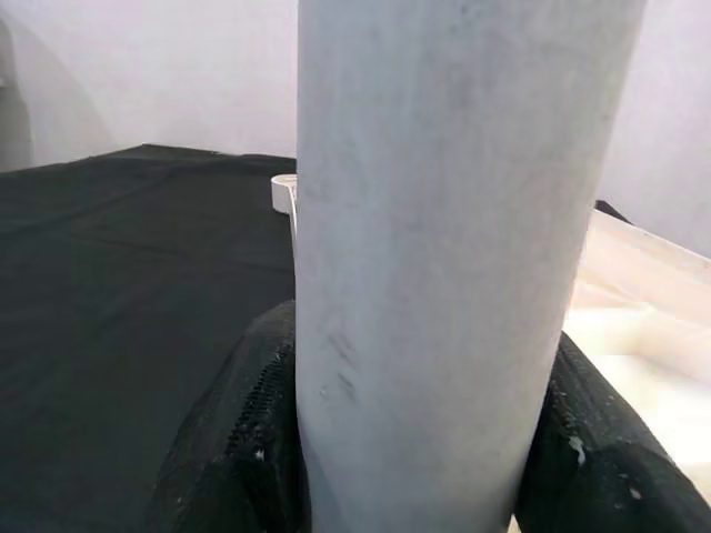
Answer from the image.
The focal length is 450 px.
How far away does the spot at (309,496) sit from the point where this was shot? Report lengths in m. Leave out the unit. 0.067
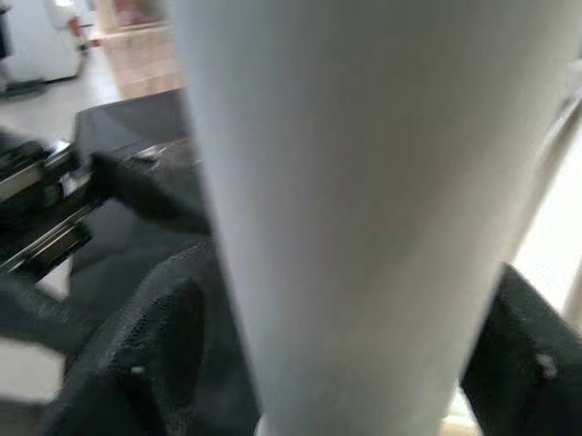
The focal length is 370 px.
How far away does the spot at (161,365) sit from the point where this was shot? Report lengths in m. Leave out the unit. 0.062
